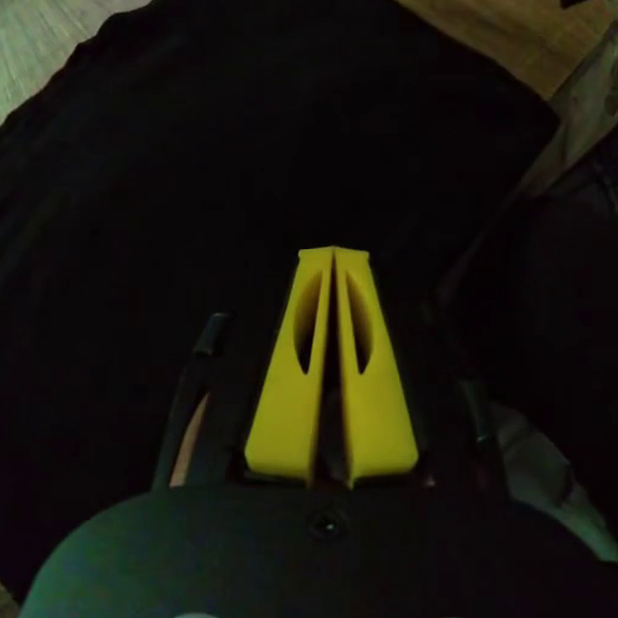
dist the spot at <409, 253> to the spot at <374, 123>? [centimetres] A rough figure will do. About 8 cm, straight-line.
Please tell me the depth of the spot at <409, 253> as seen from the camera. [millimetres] Its depth is about 172 mm.
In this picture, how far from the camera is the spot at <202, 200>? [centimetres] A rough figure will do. Its depth is about 17 cm.
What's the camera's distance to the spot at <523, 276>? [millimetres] It's 200 mm away.
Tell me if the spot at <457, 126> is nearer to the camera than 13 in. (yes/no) yes
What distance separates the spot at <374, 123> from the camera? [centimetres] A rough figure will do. Maybe 18 cm.
